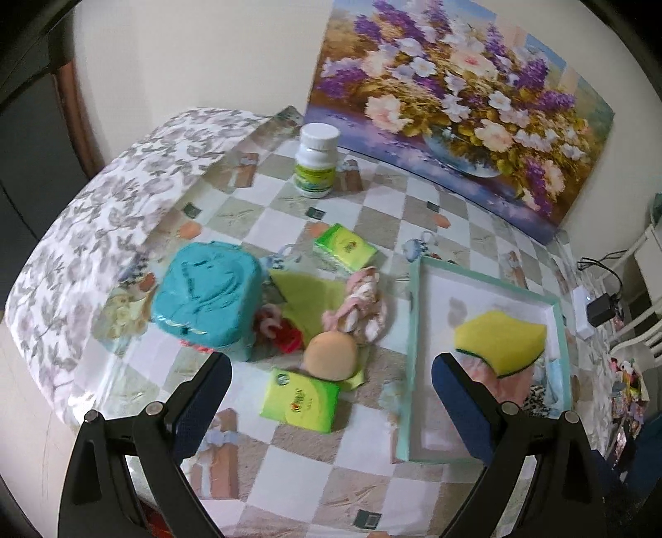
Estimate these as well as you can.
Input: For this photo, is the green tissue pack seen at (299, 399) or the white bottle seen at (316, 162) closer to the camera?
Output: green tissue pack
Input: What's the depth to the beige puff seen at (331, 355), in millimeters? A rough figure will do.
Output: 223
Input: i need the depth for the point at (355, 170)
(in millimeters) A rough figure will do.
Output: 415
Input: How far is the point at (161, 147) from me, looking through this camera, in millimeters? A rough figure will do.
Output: 397
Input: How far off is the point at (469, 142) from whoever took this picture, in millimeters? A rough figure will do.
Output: 363
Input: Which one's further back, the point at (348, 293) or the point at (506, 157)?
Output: point at (506, 157)
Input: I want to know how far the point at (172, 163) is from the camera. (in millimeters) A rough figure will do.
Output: 371
